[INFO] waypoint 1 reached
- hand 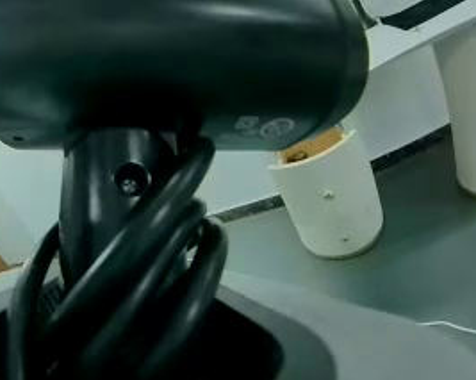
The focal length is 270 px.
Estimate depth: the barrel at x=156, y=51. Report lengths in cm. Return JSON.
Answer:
{"result_cm": 7}
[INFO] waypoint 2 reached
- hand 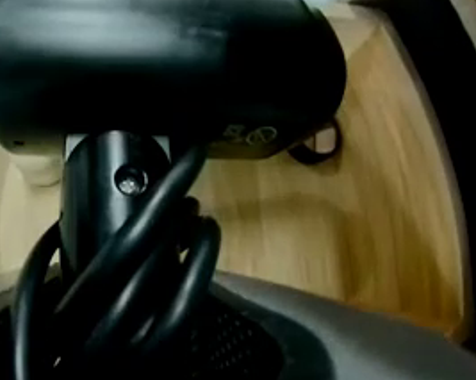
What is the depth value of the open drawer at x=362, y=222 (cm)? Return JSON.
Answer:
{"result_cm": 24}
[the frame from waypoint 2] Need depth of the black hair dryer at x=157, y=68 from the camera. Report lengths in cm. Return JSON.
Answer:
{"result_cm": 7}
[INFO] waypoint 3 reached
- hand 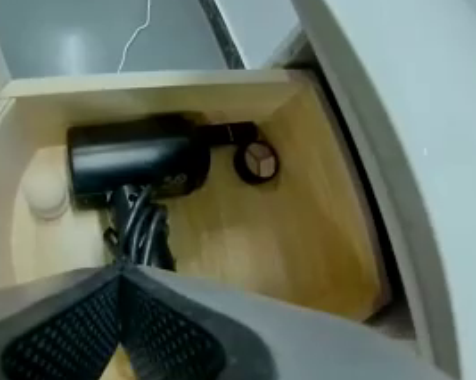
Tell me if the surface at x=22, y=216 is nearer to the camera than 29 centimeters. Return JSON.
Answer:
{"result": true}
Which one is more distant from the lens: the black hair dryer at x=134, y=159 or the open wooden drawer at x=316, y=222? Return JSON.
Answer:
{"result": "open wooden drawer"}
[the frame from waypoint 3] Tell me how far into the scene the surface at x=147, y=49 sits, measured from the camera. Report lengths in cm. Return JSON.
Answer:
{"result_cm": 92}
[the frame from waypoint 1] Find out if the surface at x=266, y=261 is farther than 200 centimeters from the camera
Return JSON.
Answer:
{"result": false}
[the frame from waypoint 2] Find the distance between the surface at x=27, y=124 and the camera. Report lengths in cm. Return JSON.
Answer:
{"result_cm": 7}
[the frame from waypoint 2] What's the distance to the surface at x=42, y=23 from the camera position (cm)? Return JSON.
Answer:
{"result_cm": 5}
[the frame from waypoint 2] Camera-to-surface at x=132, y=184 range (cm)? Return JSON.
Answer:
{"result_cm": 8}
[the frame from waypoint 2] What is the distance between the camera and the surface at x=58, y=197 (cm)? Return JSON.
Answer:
{"result_cm": 18}
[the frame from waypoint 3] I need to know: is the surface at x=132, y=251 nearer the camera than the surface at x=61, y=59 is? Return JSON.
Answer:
{"result": true}
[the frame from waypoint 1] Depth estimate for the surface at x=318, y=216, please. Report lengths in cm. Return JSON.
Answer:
{"result_cm": 83}
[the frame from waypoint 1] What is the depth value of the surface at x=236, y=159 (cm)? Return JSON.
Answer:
{"result_cm": 162}
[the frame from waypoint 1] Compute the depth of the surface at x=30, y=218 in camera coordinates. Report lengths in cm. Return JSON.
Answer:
{"result_cm": 212}
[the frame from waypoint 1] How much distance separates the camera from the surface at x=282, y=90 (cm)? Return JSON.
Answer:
{"result_cm": 9}
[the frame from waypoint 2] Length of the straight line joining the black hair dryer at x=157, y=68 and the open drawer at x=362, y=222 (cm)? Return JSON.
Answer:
{"result_cm": 22}
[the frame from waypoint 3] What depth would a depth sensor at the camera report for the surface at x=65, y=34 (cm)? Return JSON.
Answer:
{"result_cm": 77}
